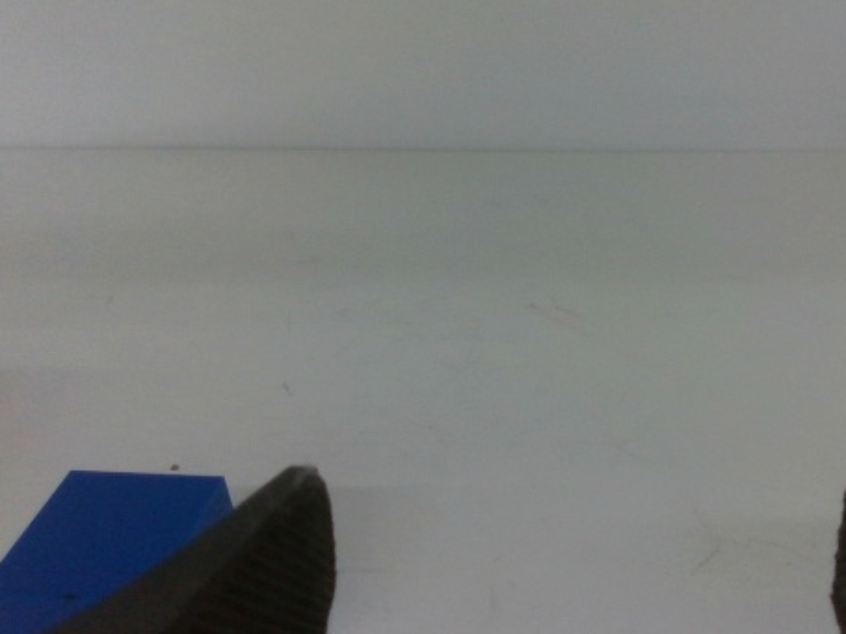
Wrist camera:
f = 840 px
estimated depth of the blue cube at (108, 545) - 0.240 m
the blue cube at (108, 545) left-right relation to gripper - Left
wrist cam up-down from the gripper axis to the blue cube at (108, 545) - 0.076 m down
